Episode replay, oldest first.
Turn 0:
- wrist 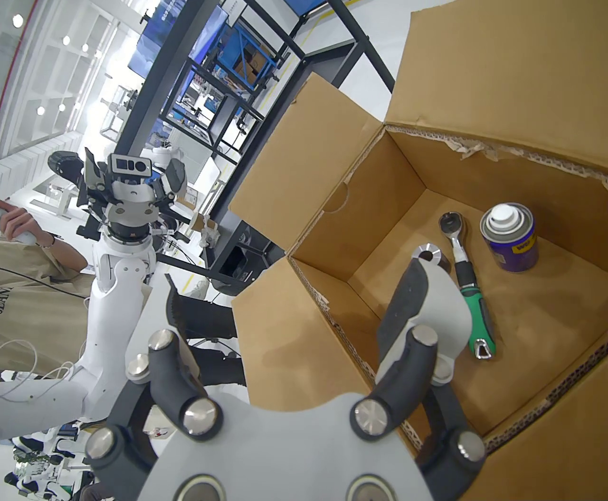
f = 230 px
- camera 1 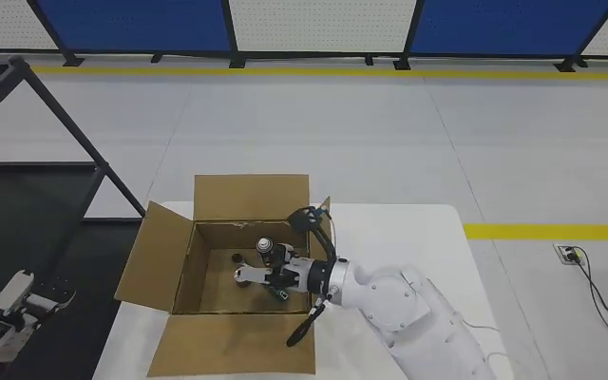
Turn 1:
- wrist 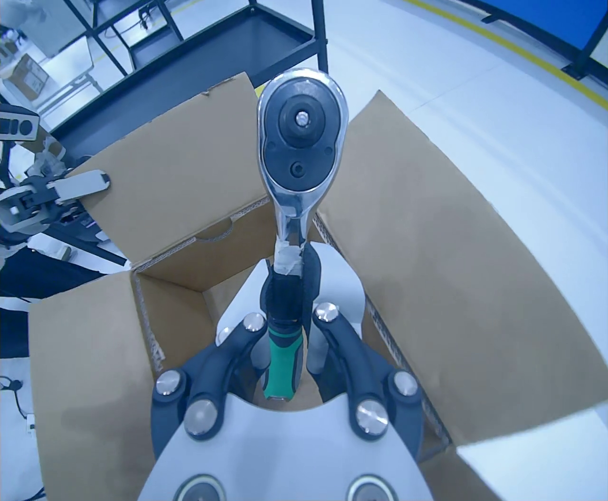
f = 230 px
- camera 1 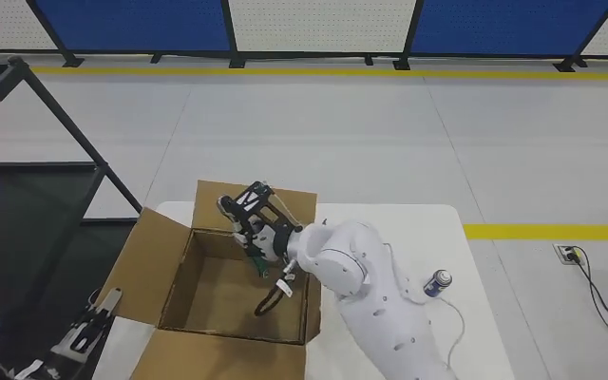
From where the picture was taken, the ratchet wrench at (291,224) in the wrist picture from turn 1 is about 103 mm away.
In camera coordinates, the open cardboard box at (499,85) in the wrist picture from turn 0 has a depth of 167 mm.
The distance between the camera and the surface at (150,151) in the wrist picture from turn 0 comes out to 1169 mm.
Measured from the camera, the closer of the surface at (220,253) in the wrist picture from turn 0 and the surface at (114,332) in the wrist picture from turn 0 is the surface at (114,332) in the wrist picture from turn 0.
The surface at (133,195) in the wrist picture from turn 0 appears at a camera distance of 328 mm.
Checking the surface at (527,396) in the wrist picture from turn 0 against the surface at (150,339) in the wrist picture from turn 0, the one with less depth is the surface at (150,339) in the wrist picture from turn 0.
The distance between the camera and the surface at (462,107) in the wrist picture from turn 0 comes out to 195 mm.
